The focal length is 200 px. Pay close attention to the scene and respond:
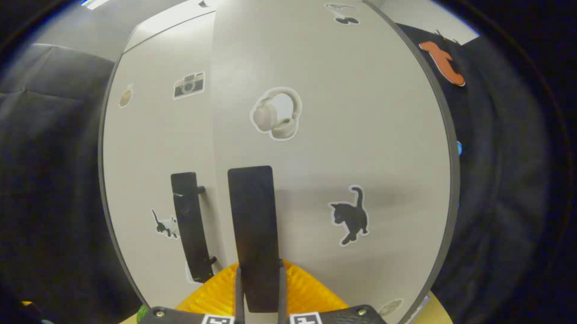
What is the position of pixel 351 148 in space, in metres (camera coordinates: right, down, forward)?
(0.055, -0.014, 0.160)

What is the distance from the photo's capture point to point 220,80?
173 mm

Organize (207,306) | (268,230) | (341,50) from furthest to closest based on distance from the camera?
(341,50) > (268,230) > (207,306)

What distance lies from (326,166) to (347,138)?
0.035m

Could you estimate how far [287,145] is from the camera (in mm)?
163

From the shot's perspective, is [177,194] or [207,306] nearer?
[207,306]

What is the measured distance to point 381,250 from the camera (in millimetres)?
153

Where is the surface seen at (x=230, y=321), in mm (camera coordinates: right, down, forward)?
(-21, 73, 49)

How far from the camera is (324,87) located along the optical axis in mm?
165

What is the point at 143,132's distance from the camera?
0.633 feet

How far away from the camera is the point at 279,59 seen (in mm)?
170

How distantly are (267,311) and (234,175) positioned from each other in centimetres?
12.9

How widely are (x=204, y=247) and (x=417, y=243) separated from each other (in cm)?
21.4

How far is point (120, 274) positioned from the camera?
0.247 metres

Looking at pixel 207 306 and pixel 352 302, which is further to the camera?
pixel 352 302

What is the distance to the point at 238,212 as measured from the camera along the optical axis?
0.399 ft

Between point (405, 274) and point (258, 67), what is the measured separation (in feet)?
0.957

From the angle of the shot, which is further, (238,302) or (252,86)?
(252,86)

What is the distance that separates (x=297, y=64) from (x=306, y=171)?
11.9 cm

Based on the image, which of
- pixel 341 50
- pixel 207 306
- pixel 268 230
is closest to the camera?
pixel 207 306

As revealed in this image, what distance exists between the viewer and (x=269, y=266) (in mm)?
119

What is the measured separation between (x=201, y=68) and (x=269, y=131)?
13.5cm

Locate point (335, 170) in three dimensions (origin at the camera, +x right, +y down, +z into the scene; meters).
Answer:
(0.040, 0.007, 0.160)
